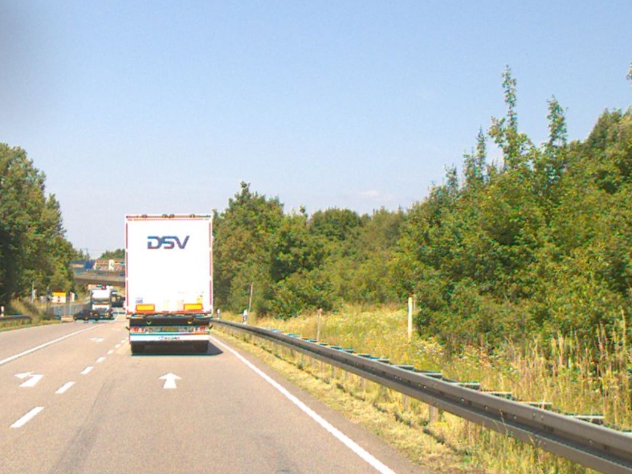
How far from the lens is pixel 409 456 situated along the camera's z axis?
1316 cm

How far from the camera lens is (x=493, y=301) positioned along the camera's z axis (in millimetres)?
27141

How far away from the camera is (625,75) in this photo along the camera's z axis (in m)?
18.5

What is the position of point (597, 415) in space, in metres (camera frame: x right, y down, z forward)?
(2.14, 1.31, 10.09)

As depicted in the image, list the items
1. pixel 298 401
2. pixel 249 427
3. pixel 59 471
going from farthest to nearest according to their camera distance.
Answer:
1. pixel 298 401
2. pixel 249 427
3. pixel 59 471

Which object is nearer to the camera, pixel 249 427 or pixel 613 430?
pixel 613 430

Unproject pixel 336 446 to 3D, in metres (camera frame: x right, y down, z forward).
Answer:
(0.22, 2.16, 13.99)

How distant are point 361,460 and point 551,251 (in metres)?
13.0

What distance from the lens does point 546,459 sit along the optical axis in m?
10.6

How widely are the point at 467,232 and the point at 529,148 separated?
6262 mm

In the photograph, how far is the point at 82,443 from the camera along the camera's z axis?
13.9m

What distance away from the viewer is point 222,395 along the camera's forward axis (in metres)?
21.4

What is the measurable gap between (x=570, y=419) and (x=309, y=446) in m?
5.11

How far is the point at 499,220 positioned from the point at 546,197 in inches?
45.4

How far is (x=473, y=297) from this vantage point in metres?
28.0

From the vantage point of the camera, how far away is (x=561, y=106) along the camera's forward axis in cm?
2708

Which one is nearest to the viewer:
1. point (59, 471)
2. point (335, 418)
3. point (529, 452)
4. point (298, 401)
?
point (529, 452)

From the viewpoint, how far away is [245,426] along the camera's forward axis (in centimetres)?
1604

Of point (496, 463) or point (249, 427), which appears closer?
point (496, 463)

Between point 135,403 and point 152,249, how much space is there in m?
17.8

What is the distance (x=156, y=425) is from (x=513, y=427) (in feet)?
20.5

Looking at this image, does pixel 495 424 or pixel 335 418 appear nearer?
pixel 495 424

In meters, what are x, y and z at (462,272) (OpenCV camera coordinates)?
(3.67, 0.87, 33.16)
